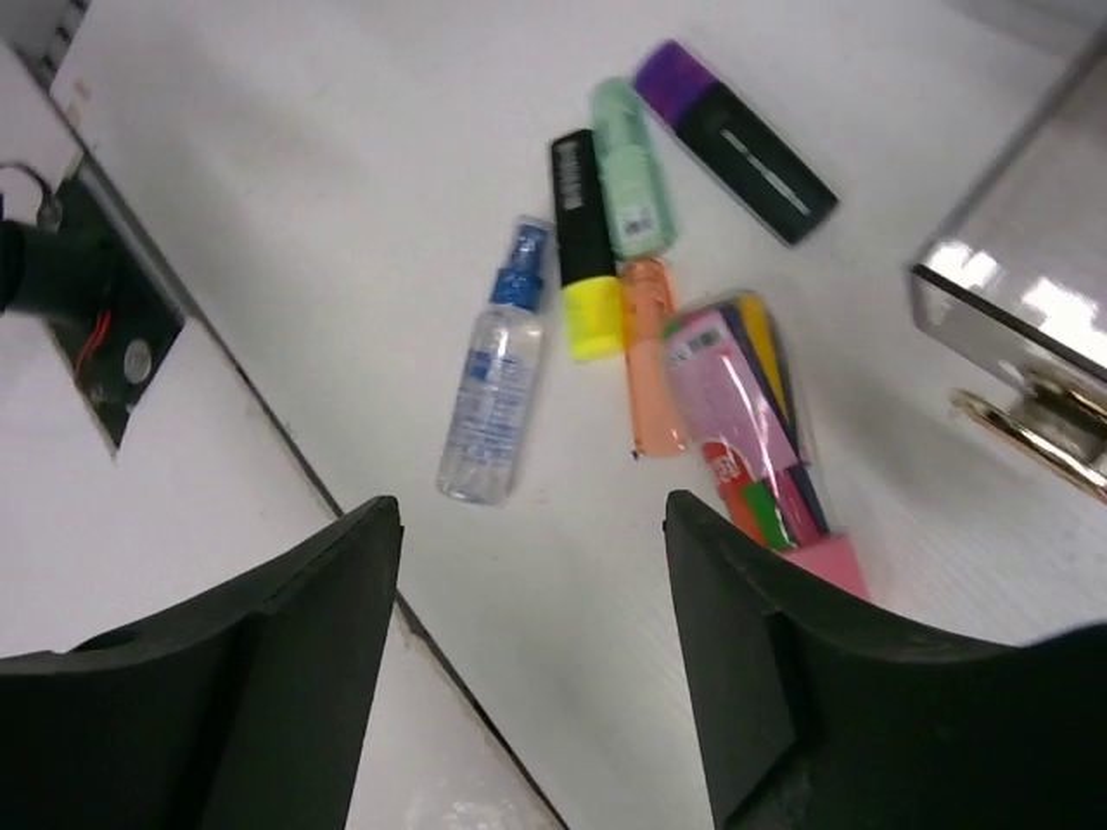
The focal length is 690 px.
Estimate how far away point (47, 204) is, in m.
0.540
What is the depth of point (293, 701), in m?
0.087
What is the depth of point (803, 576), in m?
0.094
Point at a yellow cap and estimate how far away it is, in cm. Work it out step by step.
Location: (594, 301)
Opposite edges: (590, 278), (600, 357)
Size in the image = √((600 − 590)² + (357 − 278)²) = 80 px
Physical size ≈ 3.5 cm
Depth = focal length × physical size / size in the image = 690 × 3.5 / 80 = 30.2 cm
